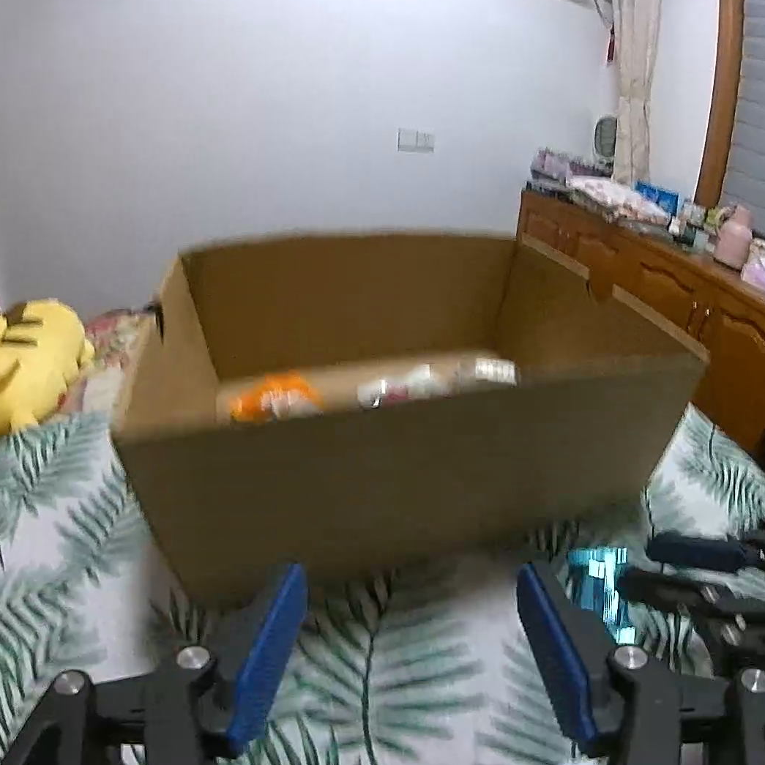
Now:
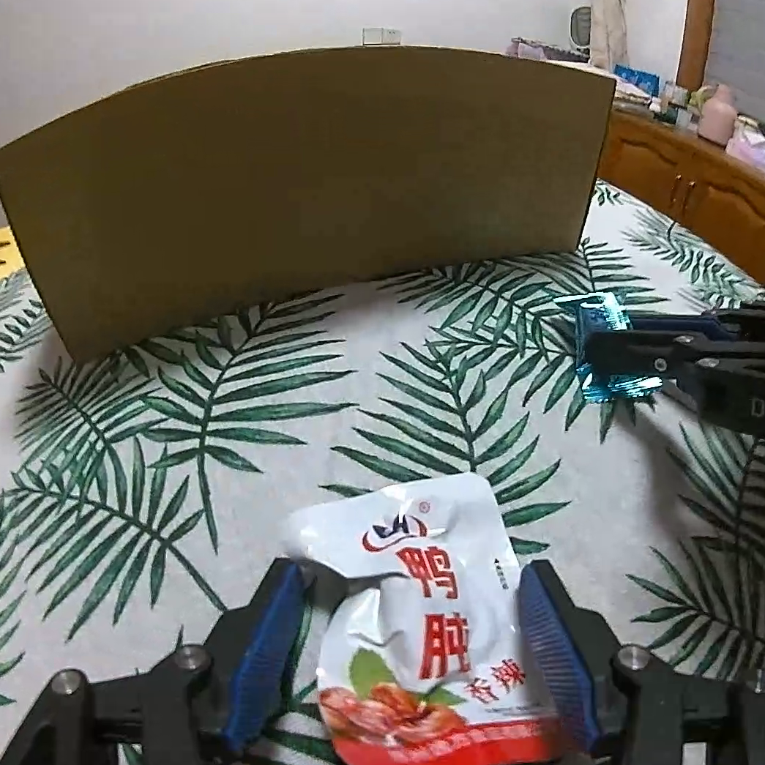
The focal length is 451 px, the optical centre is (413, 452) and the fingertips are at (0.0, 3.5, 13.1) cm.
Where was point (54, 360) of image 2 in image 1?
[165, 592]
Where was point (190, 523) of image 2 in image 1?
out of view
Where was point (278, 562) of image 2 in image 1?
out of view
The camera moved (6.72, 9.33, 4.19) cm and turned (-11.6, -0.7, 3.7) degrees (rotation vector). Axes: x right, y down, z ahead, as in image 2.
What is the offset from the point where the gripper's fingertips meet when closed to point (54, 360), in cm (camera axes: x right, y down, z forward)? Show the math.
Match in image 1: (165, 592)
Lens distortion: too large to triangulate
Depth by eye: about 18.6 cm
Right of the camera: about -19.8 cm
Down from the camera: about -5.1 cm
From the fingertips = (right, down, depth) - fingertips = (-19.8, -5.1, 18.6) - (0.0, 3.5, 13.1) = (-19.8, -8.6, 5.5) cm
Between the fingers? no
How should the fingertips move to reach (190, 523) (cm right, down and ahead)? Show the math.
Match in image 1: out of view, so can't triangulate
Depth by eye: about 13.6 cm
Right of the camera: about -7.4 cm
Down from the camera: about 2.4 cm
From the fingertips = (right, down, depth) - fingertips = (-7.4, 2.4, 13.6) - (0.0, 3.5, 13.1) = (-7.4, -1.1, 0.5) cm
Between the fingers? no
